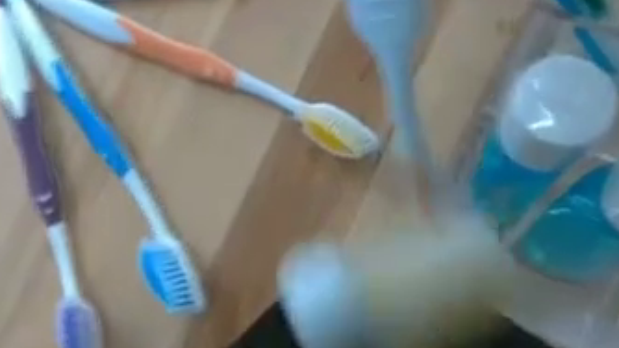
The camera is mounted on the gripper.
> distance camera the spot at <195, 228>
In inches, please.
About 10.0in from the camera.
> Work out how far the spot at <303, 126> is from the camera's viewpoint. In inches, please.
Estimated at 10.2in.
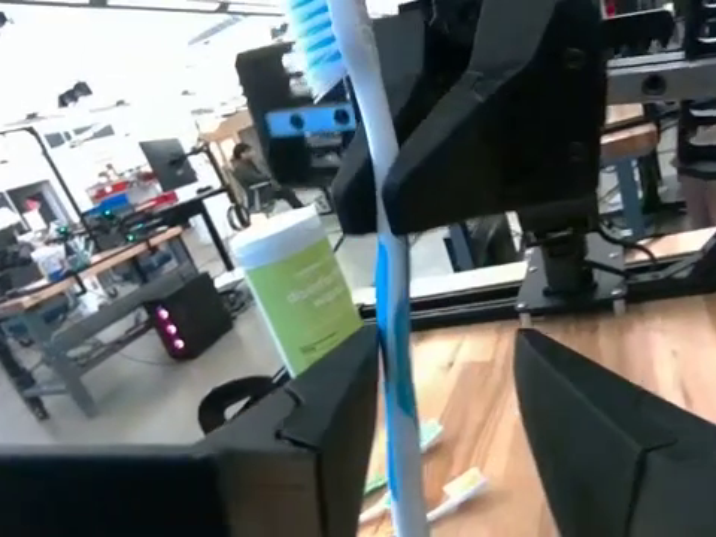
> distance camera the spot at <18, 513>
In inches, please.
About 1.5in from the camera.
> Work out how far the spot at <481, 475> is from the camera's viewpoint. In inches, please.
Estimated at 16.3in.
